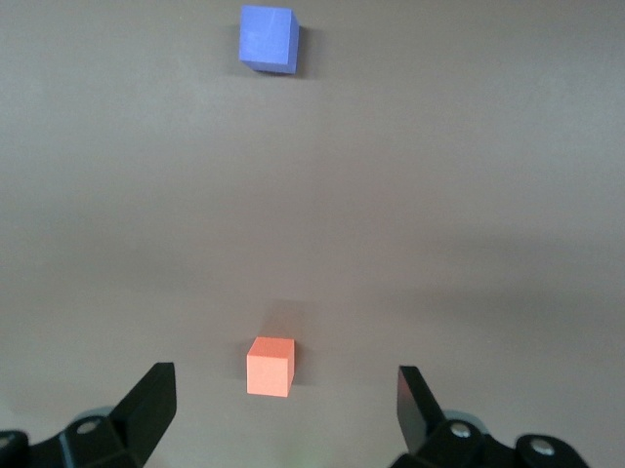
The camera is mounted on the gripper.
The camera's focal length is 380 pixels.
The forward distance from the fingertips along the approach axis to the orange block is 36 cm.
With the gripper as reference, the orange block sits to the left.
